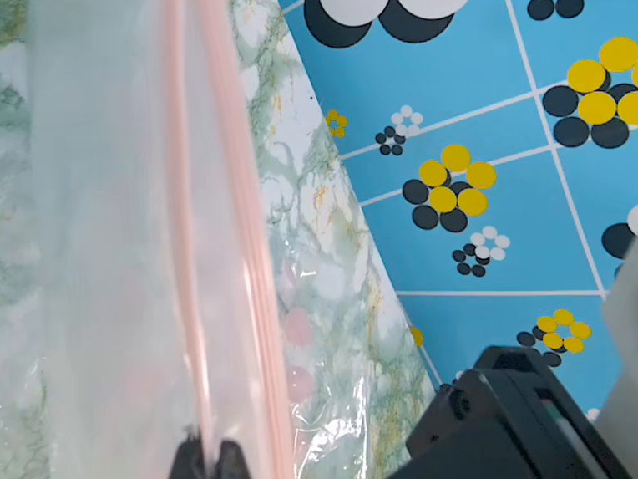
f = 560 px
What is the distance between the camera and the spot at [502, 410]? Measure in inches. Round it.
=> About 6 inches.
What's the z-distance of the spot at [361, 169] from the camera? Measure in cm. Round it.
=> About 68 centimeters.
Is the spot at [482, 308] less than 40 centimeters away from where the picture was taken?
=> No.
